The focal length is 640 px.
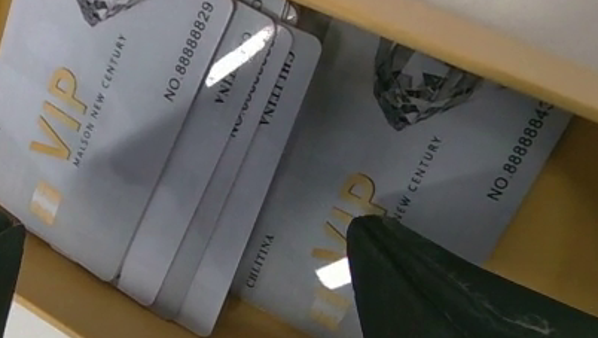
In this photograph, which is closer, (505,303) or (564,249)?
(505,303)

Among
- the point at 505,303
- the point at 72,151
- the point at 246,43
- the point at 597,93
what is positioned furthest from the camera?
the point at 72,151

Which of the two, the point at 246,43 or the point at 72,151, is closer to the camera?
the point at 246,43

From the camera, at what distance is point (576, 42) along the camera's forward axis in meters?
0.14

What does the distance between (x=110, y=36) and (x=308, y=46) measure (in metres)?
0.05

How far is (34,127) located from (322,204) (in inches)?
3.16

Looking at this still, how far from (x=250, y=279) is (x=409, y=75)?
2.79 inches

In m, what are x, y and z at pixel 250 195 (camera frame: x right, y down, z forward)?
(-0.012, 0.006, 0.157)

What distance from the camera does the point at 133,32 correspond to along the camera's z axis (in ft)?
0.49

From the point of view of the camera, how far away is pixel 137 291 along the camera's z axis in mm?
175

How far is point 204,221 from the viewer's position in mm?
162

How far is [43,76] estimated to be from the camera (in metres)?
0.16

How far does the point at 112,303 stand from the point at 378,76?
0.307 feet

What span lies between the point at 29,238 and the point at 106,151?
4.1cm

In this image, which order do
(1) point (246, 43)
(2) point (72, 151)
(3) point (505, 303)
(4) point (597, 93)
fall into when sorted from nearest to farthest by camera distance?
(3) point (505, 303) < (4) point (597, 93) < (1) point (246, 43) < (2) point (72, 151)

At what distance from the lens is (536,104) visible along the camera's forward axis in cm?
14.3

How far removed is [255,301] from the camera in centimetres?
18.2

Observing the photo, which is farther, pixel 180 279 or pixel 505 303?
pixel 180 279

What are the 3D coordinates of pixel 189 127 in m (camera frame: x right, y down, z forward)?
(-0.027, -0.010, 0.155)

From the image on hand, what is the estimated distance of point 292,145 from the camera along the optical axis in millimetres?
162

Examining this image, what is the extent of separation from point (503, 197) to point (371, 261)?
3.6 cm

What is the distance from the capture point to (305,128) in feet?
0.52

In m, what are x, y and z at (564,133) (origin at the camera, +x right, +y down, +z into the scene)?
(0.055, -0.008, 0.147)
